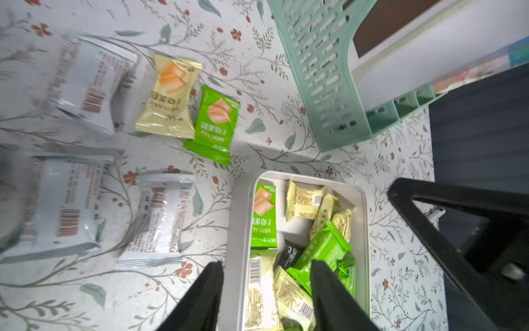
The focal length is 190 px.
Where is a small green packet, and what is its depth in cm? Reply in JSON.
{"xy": [263, 224], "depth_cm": 21.6}
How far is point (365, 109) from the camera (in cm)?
26.6
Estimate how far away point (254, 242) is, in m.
0.204
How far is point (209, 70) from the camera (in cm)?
23.7
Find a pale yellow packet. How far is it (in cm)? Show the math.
Position in the image: (164, 119)
Opposite edges: (163, 135), (178, 58)
Apparent span = sqrt((178 - 163)^2 + (135 - 58)^2) = 78 px
True span ≈ 8.1 cm
Distance = focal length * true span / apparent span = 190 * 8.1 / 78 = 19.7 cm
